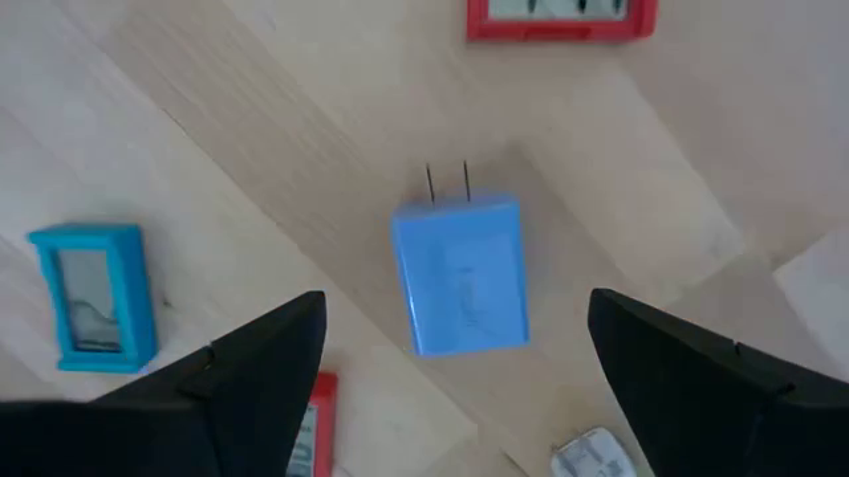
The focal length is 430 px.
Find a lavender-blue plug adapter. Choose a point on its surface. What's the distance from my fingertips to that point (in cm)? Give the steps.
Where the fingertips would meet: pixel (464, 310), depth ≈ 10.9 cm
Lavender-blue plug adapter: pixel (460, 277), depth ≈ 15.2 cm
Forward = object depth - fingertip depth = 15.2 - 10.9 = 4.3 cm
Right of the fingertips ≈ 0.3 cm
Down from the fingertips ≈ -0.4 cm
Distance = √(forward² + right² + down²) = √(4.3² + 0.3² + (-0.4)²) = 4.3 cm
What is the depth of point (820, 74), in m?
0.157
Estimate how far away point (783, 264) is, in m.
0.177
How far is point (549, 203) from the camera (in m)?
0.173
